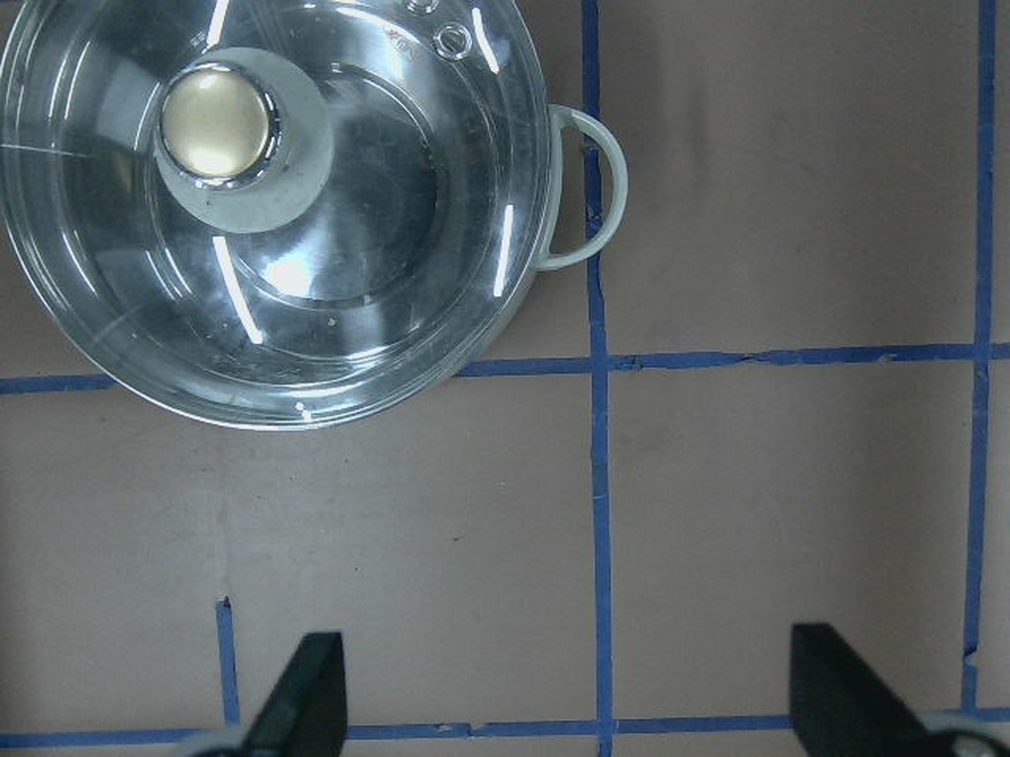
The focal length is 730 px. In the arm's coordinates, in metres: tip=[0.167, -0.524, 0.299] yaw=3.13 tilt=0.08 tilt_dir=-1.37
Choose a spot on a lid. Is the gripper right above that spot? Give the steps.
Lid: pixel (362, 268)
Where the gripper would land: (537, 453)
Error right in the image ≈ -0.094 m
Error up in the image ≈ 0.111 m
Image right, in the arm's axes = (cos(yaw), sin(yaw)) = (cos(3.13), sin(3.13)) = (-1.000, 0.012)
Image up, in the arm's axes = (-sin(yaw), cos(yaw)) = (-0.012, -1.000)
Move = error right * image right + error up * image up = -0.094 * (-1.000, 0.012) + 0.111 * (-0.012, -1.000) = (0.093, -0.112) m
Target = tip + move = (0.167, -0.524) + (0.093, -0.112) = (0.260, -0.636) m
Distance to move = sqrt(0.093^2 + (-0.112)^2) = 0.146 m
Lined up (within 0.02 m)? 0.146 >= 0.02, so no
